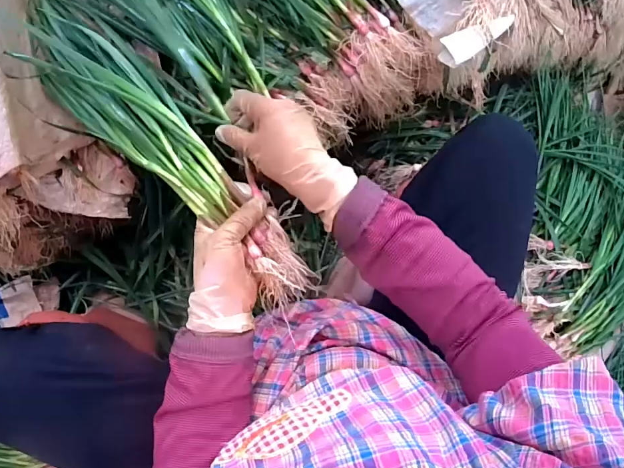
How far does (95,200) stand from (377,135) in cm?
49.4

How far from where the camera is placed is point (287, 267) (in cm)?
41.8

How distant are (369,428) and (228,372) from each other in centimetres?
14.9

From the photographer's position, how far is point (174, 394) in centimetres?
35.4

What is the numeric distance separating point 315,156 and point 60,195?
354mm

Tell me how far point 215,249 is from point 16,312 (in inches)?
16.07

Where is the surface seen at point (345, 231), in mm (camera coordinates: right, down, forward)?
(32, -2, 389)

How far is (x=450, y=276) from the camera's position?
369 mm

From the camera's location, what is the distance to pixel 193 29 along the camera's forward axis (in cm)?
47.3

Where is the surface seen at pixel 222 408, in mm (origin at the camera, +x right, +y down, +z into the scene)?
(-77, 162, 350)

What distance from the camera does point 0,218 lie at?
38.0 centimetres

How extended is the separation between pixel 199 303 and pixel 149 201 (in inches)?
10.27

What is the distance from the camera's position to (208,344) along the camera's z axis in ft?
1.166

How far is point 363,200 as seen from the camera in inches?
14.79

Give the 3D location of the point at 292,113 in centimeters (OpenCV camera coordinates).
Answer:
(-1.4, -11.5, 38.1)

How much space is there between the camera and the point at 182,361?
354mm

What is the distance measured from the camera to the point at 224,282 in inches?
14.49
